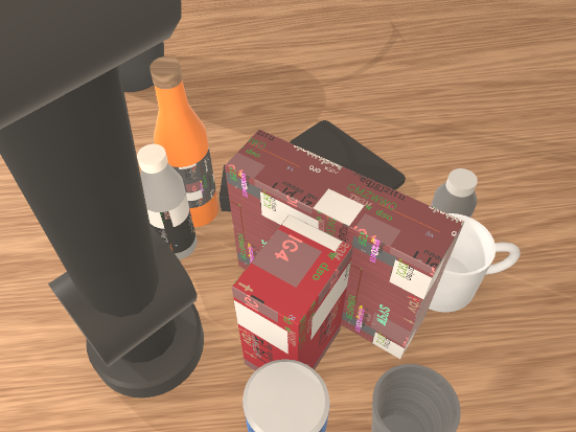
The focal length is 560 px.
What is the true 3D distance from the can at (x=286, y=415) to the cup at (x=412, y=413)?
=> 15.7 cm
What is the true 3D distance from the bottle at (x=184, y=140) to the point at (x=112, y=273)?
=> 23.9 cm
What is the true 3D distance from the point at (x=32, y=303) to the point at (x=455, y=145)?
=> 59.5 cm
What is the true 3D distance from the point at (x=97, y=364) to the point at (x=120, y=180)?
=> 32.2 cm
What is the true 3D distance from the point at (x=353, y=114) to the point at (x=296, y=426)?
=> 51.0 cm
